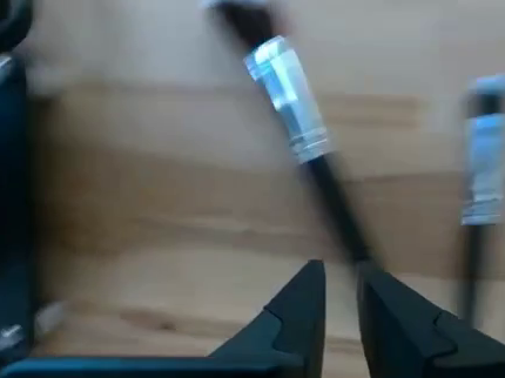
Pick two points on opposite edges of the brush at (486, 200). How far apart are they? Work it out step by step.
True size ≈ 1.3 cm
Edges: (468, 199), (501, 201)
Size in pixels = √((501 - 468)² + (201 - 199)²) = 33 px
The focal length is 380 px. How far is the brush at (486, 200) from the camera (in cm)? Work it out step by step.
Depth = focal length × true size / size in pixels = 380 × 1.3 / 33 = 15.0 cm
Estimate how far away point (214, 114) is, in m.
0.154
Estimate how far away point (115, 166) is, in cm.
16.4
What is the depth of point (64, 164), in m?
0.167
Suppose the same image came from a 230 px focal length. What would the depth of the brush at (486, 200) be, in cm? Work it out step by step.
Depth = focal length × true size / size in pixels = 230 × 1.3 / 33 = 9.1 cm
